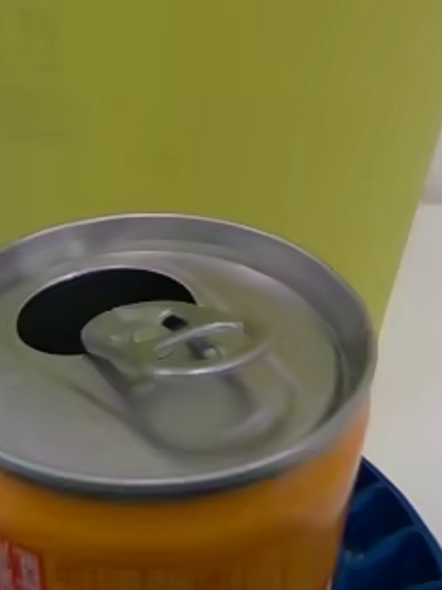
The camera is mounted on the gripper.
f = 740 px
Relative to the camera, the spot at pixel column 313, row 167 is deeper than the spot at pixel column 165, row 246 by 0.082 m.
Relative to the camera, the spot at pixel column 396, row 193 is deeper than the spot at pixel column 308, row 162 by 0.034 m.
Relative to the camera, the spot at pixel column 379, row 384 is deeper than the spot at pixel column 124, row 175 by 0.086 m.
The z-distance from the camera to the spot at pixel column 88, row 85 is 0.175 m.
